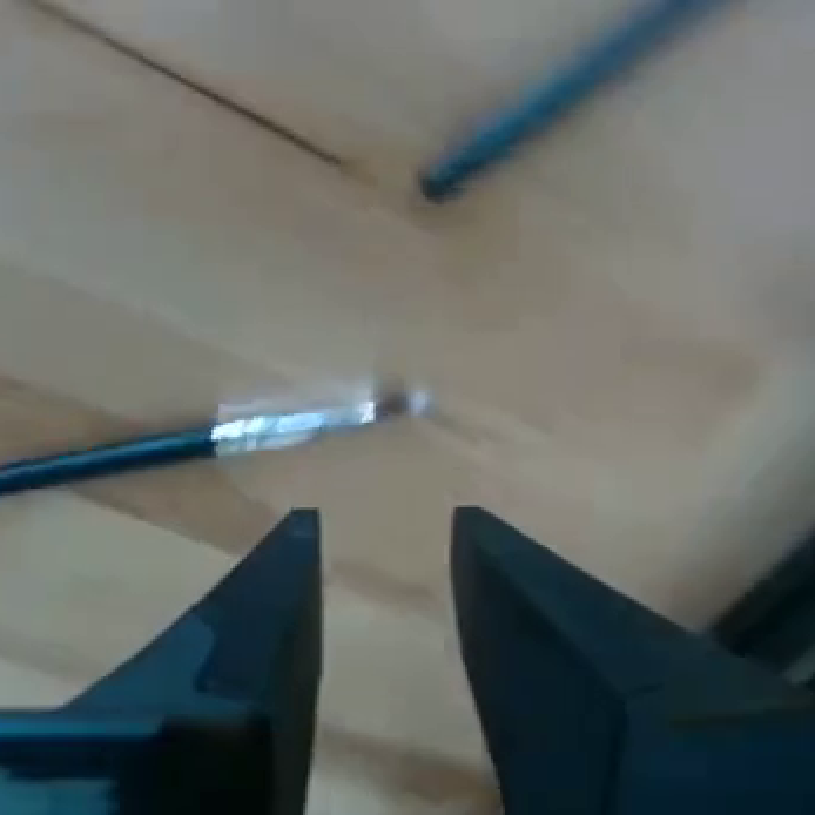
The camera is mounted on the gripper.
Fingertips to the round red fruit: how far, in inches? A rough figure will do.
There isn't a round red fruit in this view.
Give the pixel coordinates of the silvery ferrule.
(294, 423)
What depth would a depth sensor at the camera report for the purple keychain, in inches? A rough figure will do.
This photo doesn't show any purple keychain.
